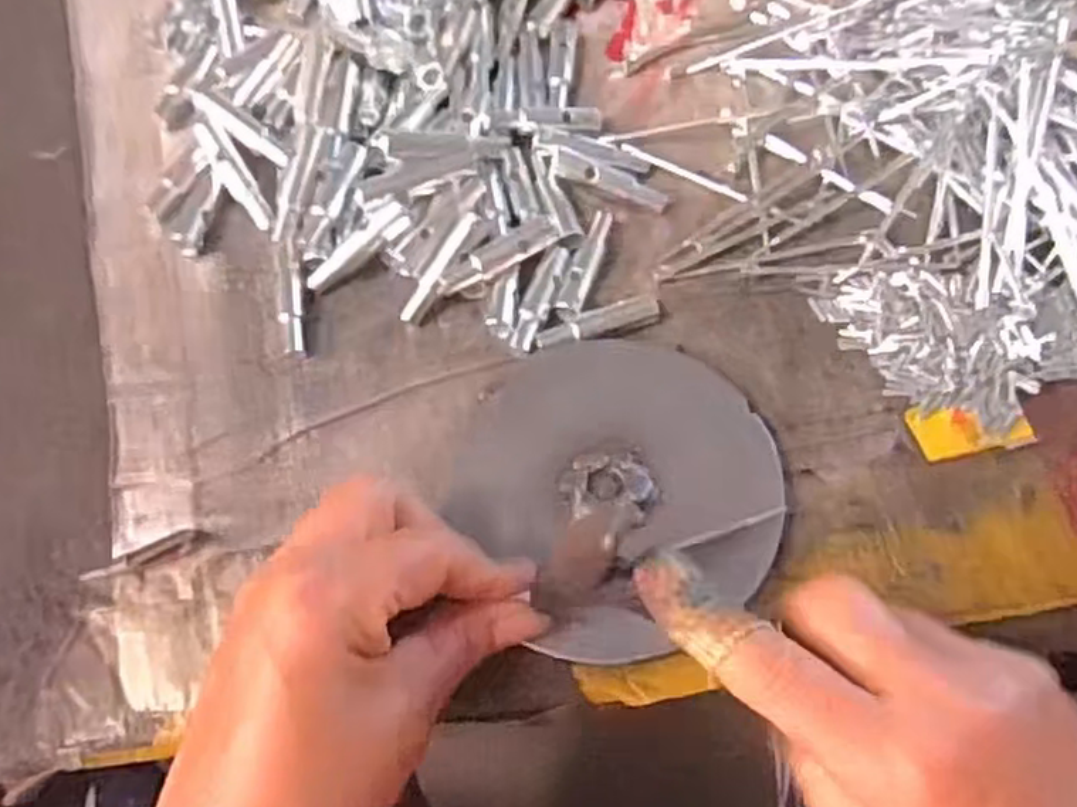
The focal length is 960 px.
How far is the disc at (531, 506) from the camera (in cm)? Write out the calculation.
Edges: (437, 502), (788, 502)
Real size ≈ 13.1 cm
Apparent size = 788 − 437 = 351 px
Depth = focal length × real size / apparent size = 960 × 13.1 / 351 = 35.8 cm
